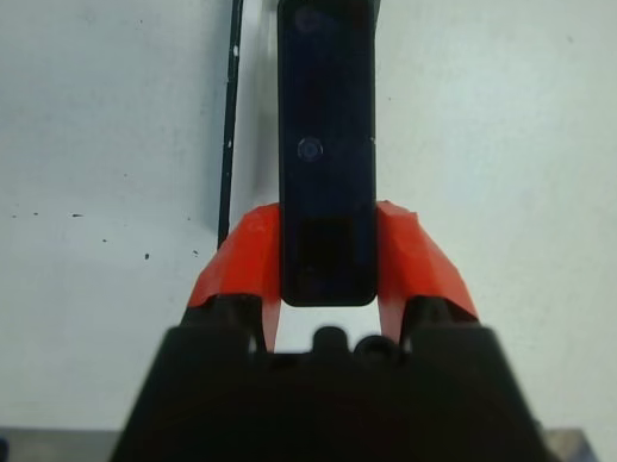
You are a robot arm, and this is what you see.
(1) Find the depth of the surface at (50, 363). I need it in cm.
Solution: 16.4 cm
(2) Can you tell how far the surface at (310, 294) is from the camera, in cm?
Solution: 11.0 cm
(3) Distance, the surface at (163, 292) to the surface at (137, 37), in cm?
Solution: 10.3 cm
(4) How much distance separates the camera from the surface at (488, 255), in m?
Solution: 0.167 m
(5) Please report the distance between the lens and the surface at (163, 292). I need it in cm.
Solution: 16.1 cm
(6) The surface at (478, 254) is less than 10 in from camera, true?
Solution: Yes
